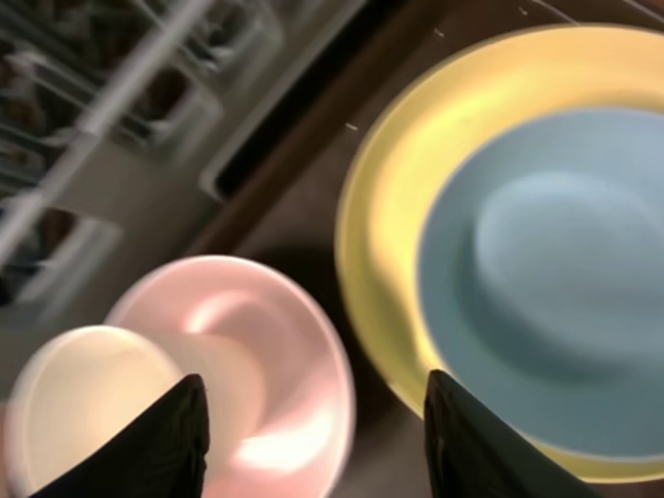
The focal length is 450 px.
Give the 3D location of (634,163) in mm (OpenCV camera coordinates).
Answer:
(131, -37, 201)

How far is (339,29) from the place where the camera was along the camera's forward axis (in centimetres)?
20.9

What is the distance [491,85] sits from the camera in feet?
0.68

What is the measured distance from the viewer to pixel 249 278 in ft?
0.65

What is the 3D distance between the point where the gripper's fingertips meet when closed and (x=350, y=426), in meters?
0.09

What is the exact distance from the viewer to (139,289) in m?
0.20

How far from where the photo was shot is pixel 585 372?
0.648ft

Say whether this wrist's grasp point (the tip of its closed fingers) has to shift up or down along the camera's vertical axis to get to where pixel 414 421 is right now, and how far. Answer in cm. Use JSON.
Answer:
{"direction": "down", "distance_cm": 4.5}

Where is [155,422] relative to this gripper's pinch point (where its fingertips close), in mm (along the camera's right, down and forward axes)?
(-22, -7, -25)

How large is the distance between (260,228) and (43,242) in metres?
0.10

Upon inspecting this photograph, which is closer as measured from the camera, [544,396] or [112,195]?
[112,195]

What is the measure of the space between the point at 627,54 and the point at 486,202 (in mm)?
81

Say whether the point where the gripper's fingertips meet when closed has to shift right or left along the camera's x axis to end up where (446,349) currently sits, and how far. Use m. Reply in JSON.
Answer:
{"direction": "right", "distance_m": 0.055}

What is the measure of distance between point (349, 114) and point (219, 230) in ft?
0.30

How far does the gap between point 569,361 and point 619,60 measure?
0.423 ft

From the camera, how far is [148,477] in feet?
0.20

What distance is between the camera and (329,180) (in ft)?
0.76

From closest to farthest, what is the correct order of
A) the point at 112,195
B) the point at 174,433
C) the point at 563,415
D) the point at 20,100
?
the point at 174,433, the point at 112,195, the point at 563,415, the point at 20,100

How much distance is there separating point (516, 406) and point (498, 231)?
0.254 feet

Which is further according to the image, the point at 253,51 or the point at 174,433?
the point at 253,51

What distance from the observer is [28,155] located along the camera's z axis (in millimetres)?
272

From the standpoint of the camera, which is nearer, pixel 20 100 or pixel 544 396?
pixel 544 396

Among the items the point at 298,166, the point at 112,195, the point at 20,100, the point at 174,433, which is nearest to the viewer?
the point at 174,433

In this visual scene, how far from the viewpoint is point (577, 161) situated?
206 millimetres

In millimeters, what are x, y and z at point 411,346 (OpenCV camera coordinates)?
(37, 45, 212)

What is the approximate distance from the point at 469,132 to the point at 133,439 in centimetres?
19.6

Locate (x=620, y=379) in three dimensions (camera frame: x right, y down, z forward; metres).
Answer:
(0.121, 0.055, 0.195)
